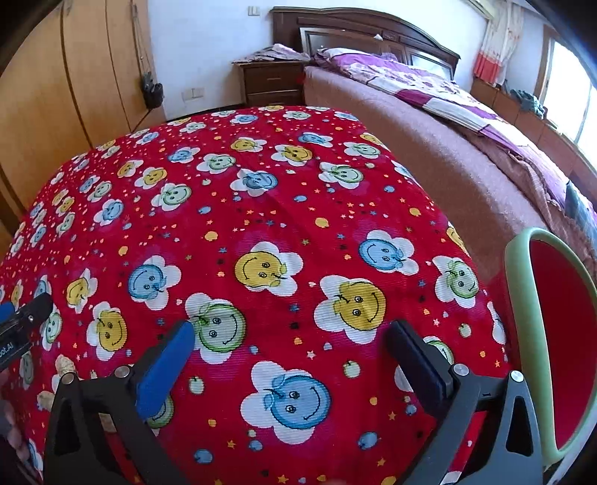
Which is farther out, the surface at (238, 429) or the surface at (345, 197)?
The surface at (345, 197) is further.
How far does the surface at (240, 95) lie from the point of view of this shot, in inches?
57.5in from the camera.
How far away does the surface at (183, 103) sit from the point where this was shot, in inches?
Depth: 53.6in.
